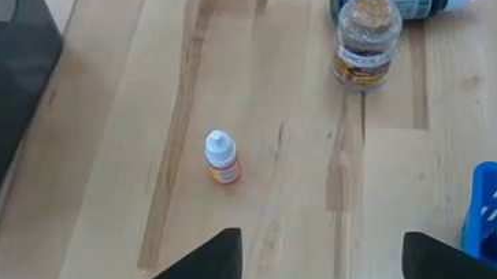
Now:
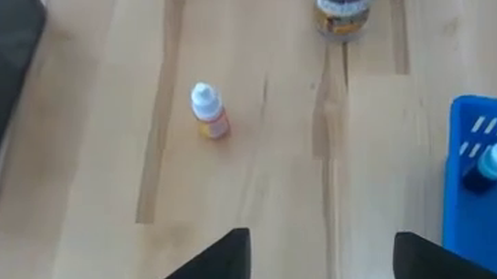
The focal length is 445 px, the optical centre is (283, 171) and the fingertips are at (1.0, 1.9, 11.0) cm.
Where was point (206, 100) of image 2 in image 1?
[220, 147]
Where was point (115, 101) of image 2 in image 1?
[126, 138]
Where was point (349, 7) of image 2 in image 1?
[371, 59]
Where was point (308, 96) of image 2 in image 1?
[324, 145]
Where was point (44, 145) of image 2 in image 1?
[50, 179]
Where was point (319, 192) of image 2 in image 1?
[331, 247]
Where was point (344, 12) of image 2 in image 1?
[366, 64]
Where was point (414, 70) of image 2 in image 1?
[433, 125]
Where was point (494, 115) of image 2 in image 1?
out of view
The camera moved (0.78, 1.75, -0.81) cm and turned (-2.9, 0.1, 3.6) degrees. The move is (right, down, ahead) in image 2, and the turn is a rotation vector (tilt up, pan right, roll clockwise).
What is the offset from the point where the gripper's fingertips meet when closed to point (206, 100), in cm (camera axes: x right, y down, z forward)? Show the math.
Same point in image 1: (220, 147)
Lens distortion: small
Corrected for the turn = (220, 147) rotated by (2.9, -0.1, -3.6) degrees = (217, 128)
Parallax in y = 128 - 100 = 28 px
Pixels from centre = 128 - 171 = -43 px
Depth = (focal length * move down - pixels from centre * move ahead) / parallax = (445 * 1.75 - (-43) * (-0.81)) / 28 = (778.75 - 34.83) / 28 = 743.92 / 28 = 26.6 cm
Right of the camera = (x - centre x) * depth / focal length = (206 - 283) * 26.6 / 445 = -4.6 cm
Down from the camera = (y - centre y) * depth / focal length = (100 - 171) * 26.6 / 445 = -4.2 cm
From the fingertips = (right, down, depth) - fingertips = (-4.6, -4.2, 26.6) - (1.0, 1.9, 11.0) = (-5.6, -6.1, 15.6) cm
Is that point where the fingertips would close? no
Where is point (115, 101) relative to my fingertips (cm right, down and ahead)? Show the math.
Same point in image 1: (126, 138)
Lens distortion: small
Corrected for the turn = (126, 138) rotated by (2.9, -0.1, -3.6) degrees = (122, 125)
Parallax in y = 125 - 101 = 24 px
Pixels from centre = 125 - 171 = -46 px
Depth = (focal length * move down - pixels from centre * move ahead) / parallax = (445 * 1.75 - (-46) * (-0.81)) / 24 = (778.75 - 37.26) / 24 = 741.49 / 24 = 30.9 cm
Right of the camera = (x - centre x) * depth / focal length = (115 - 283) * 30.9 / 445 = -11.7 cm
Down from the camera = (y - centre y) * depth / focal length = (101 - 171) * 30.9 / 445 = -4.9 cm
From the fingertips = (right, down, depth) - fingertips = (-11.7, -4.9, 30.9) - (1.0, 1.9, 11.0) = (-12.7, -6.8, 19.9) cm
Is that point where the fingertips would close? no
